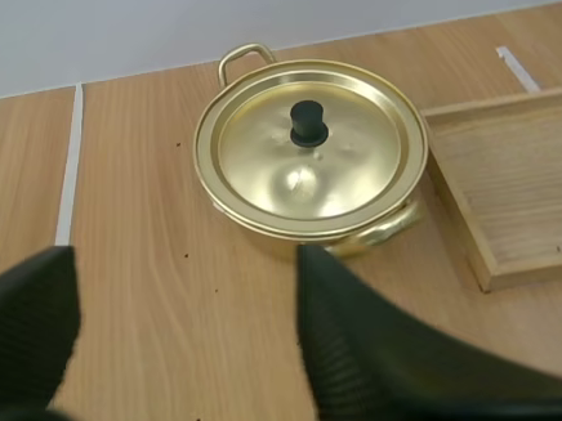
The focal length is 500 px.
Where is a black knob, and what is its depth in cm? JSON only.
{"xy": [307, 124], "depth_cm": 34.7}
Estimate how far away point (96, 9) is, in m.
0.494
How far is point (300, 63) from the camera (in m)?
0.423
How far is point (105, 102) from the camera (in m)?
0.534
